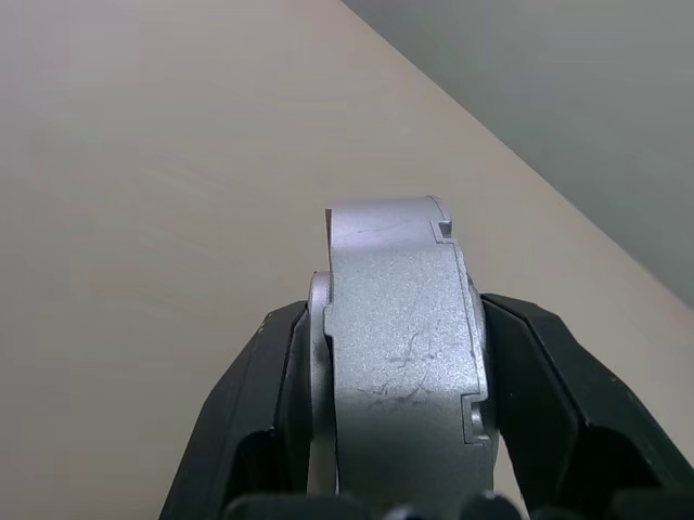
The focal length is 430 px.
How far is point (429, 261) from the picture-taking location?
9.4 cm

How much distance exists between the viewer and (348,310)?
0.281 feet

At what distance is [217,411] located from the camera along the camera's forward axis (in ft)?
0.22

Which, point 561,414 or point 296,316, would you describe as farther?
point 296,316

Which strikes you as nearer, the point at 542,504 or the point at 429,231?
the point at 542,504

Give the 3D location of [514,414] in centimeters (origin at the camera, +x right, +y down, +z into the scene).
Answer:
(3.1, 2.8, 7.9)

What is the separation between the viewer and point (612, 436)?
6.0 centimetres

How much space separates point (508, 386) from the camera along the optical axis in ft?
0.27

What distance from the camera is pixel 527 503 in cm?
7.7

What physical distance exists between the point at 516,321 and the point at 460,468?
1.15 inches

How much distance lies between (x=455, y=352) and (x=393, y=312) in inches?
0.56

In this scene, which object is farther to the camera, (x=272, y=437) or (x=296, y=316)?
(x=296, y=316)

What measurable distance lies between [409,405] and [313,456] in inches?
0.91

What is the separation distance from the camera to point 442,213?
0.355ft

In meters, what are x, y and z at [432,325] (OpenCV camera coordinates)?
(0.017, 0.012, 0.084)

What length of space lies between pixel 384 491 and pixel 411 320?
32 mm

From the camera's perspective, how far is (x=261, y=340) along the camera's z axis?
0.269 ft

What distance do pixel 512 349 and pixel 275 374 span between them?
45mm

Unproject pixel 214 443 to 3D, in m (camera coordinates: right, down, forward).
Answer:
(-0.019, 0.026, 0.062)

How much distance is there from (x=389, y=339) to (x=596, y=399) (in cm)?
3.5

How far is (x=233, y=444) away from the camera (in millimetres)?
61
